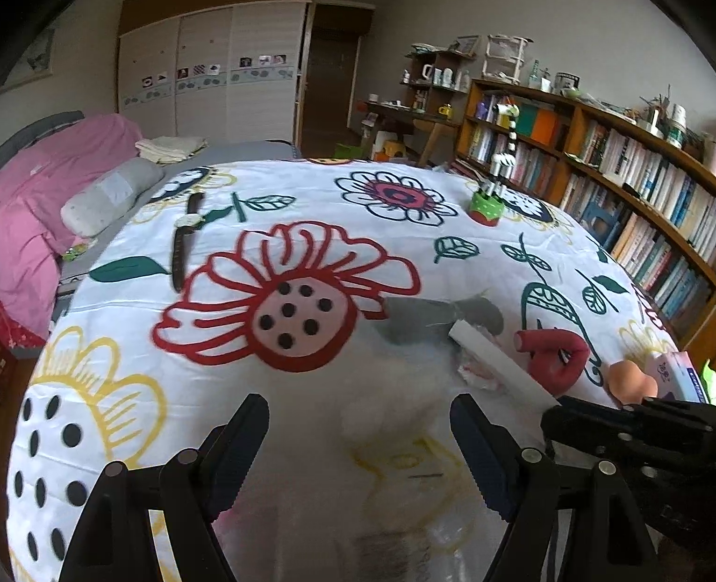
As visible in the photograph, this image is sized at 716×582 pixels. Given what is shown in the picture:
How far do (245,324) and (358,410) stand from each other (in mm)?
91

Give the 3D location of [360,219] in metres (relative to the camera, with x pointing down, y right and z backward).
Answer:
(-0.075, 0.003, -0.294)

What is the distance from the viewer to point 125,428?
110 millimetres

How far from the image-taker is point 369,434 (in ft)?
0.442

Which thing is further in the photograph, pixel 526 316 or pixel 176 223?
pixel 176 223

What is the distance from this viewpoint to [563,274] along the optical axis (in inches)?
11.28

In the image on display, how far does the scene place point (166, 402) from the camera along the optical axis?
0.423ft

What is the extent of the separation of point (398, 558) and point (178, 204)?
39.4cm

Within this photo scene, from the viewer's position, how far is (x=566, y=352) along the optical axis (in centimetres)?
19.6

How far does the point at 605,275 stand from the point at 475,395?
1.193 ft

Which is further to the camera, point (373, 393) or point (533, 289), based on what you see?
point (533, 289)

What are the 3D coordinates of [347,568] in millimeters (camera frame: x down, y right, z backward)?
(120, -5, -82)

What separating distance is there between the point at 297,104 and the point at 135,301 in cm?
345.2

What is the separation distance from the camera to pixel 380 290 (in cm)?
21.5

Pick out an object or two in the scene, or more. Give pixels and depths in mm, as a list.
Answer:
- flower-print worktop (313, 215): 289 mm

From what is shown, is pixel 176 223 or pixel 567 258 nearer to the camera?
pixel 176 223

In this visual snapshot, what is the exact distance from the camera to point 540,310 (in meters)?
0.229

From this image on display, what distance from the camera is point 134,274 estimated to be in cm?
20.0
